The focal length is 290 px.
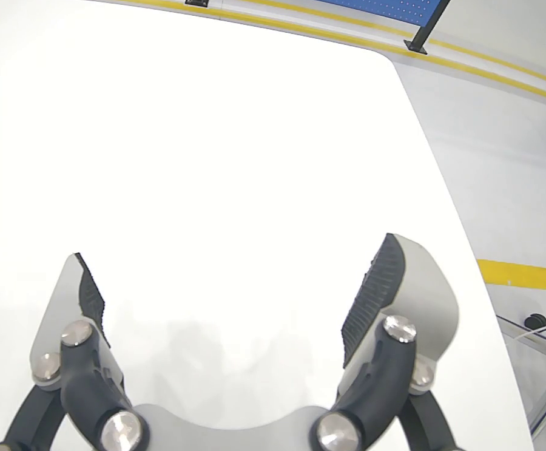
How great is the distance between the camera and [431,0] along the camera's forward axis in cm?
175.0

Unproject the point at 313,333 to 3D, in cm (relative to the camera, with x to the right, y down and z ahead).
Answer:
(2.7, 7.4, 20.8)

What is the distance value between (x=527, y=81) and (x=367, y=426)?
2.959m

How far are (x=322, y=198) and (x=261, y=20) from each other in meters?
1.918

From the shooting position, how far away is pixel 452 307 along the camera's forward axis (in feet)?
0.276

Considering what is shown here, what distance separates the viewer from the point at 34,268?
181 mm

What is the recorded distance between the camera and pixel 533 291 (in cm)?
124.5

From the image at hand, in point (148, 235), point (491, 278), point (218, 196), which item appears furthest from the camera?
point (491, 278)

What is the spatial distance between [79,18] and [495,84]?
2.636m

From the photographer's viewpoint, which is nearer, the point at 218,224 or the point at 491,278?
the point at 218,224

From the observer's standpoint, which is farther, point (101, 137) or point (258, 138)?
point (258, 138)

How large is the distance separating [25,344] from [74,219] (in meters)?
0.087

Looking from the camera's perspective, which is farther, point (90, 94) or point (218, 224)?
point (90, 94)

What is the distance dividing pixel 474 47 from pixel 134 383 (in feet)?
8.828

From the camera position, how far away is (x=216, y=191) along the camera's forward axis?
25.1 cm

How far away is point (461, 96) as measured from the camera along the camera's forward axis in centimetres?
188.6

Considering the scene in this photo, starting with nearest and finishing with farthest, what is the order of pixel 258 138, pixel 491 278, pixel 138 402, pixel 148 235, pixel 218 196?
pixel 138 402 < pixel 148 235 < pixel 218 196 < pixel 258 138 < pixel 491 278

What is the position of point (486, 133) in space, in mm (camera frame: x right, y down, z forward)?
(1205, -518, 1732)

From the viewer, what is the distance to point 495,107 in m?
1.925

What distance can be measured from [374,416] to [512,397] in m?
0.229

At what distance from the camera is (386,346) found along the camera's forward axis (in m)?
0.078

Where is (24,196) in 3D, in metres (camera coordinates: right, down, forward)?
(-0.188, -0.021, 0.204)

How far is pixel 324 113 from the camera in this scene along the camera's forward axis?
1.139ft
